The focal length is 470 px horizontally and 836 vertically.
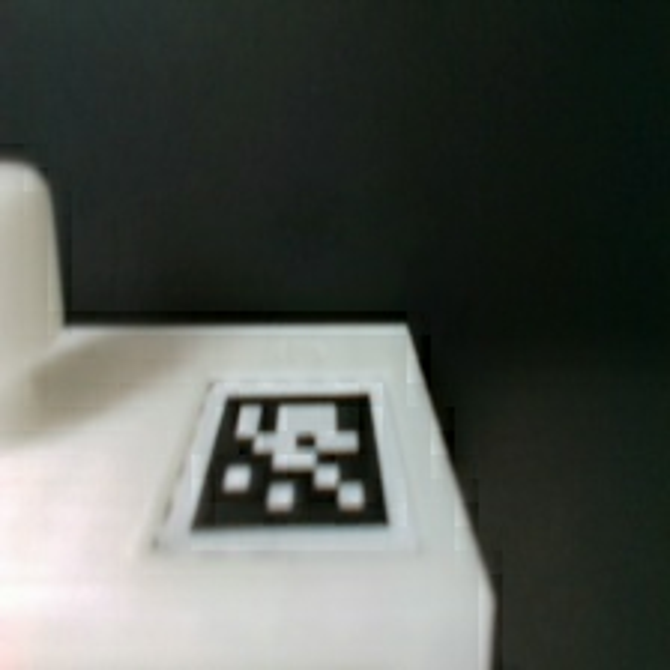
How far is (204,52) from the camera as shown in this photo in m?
0.09

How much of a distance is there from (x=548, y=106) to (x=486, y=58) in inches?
0.51

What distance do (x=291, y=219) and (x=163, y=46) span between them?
0.094 ft

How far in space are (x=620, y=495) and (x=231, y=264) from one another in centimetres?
8.6

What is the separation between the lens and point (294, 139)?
0.292 feet

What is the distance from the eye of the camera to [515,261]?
0.306 feet

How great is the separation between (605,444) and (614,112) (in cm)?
3.8

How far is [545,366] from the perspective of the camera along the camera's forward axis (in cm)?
9.7

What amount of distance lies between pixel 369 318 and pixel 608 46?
52mm

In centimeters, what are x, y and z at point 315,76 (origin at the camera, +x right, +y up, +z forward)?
(-0.4, 2.6, 8.7)

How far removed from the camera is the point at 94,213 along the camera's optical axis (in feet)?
0.30

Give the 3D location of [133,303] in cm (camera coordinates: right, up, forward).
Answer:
(-4.1, 0.3, 9.5)

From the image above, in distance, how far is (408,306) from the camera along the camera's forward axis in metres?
0.10

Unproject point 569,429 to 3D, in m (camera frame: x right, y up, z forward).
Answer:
(0.048, -0.012, 0.099)

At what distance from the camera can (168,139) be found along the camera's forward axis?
8.9cm

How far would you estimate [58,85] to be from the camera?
0.286ft

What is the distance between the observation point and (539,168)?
0.296 ft
